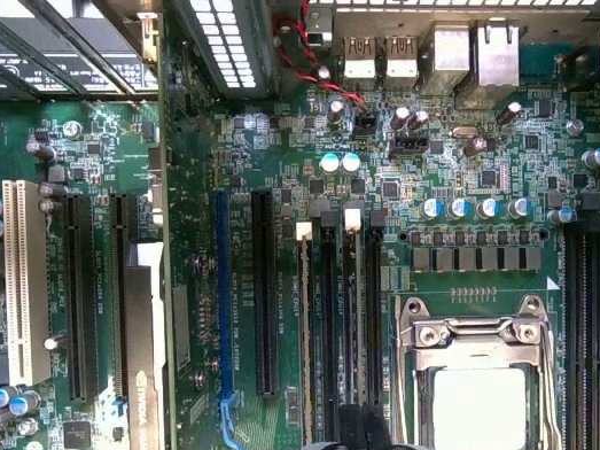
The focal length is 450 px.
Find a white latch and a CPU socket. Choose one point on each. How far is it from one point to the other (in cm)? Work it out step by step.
White latch: at (351, 218), depth ~ 18.8 cm
CPU socket: at (476, 401), depth ~ 20.3 cm
Gap in the image plane ~ 9.8 cm
Depth gap = 20.3 - 18.8 = 1.5 cm
Total distance = sqrt(gap in the image plane**2 + depth gap**2) = sqrt(9.8**2 + 1.5**2) = 9.9 cm
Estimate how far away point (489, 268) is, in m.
0.204
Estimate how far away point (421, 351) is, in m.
0.203
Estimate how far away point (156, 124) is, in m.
0.201
